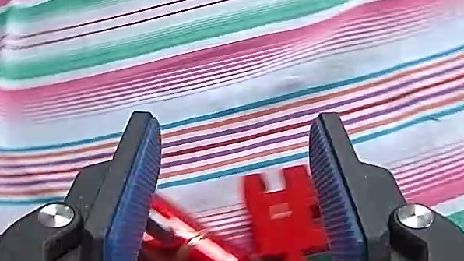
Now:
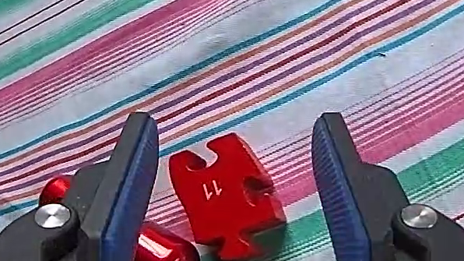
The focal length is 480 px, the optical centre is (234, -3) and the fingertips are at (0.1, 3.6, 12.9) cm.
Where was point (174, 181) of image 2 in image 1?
[245, 198]
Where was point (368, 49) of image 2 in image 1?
[425, 112]
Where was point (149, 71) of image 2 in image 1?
[224, 96]
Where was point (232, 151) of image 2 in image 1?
[299, 180]
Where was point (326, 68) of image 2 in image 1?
[388, 123]
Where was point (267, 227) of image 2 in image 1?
[323, 250]
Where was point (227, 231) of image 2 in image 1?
[289, 249]
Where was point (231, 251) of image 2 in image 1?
out of view
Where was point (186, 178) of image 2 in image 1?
[256, 197]
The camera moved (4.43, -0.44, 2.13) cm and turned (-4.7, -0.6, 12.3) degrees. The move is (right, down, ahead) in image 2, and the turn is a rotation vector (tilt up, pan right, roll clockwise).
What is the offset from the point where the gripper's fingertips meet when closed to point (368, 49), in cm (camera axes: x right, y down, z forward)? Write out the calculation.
Same point in image 1: (425, 112)
Lens distortion: too large to triangulate
Depth ≈ 18.3 cm
Right of the camera ≈ 5.3 cm
Down from the camera ≈ 2.0 cm
From the fingertips = (right, down, depth) - fingertips = (5.3, 2.0, 18.3) - (0.1, 3.6, 12.9) = (5.2, -1.6, 5.4) cm
Would closing now pinch that exact spot? no
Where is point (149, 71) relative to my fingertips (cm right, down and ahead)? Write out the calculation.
Same point in image 1: (224, 96)
Lens distortion: small
Corrected for the turn = (224, 96) rotated by (4.7, 0.6, -12.3) degrees = (246, 55)
Shift in x = 246 - 149 = 97 px
Pixels from centre = 246 - 234 = 12 px
Depth = (focal length · move right - pixels from centre · move ahead) / shift = (480 · 4.43 - 12 · 2.13) / 97 = (2126.4 - 25.56) / 97 = 2100.84 / 97 = 21.7 cm
Right of the camera = (x - centre x) · depth / focal length = (149 - 234) · 21.7 / 480 = -3.8 cm
Down from the camera = (y - centre y) · depth / focal length = (71 - (-3)) · 21.7 / 480 = 3.3 cm
From the fingertips = (right, down, depth) - fingertips = (-3.8, 3.3, 21.7) - (0.1, 3.6, 12.9) = (-3.9, -0.3, 8.8) cm
Would closing now pinch that exact spot? no
